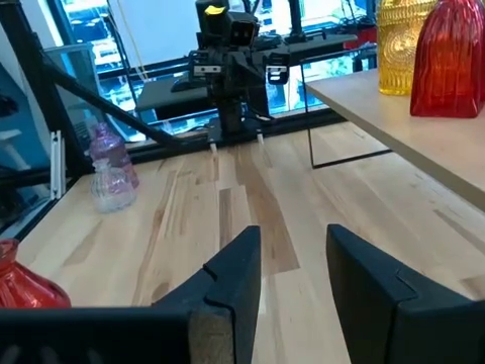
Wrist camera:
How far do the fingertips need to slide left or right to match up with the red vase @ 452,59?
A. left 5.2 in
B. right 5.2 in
B
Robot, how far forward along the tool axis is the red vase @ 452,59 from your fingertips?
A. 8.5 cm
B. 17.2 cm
B
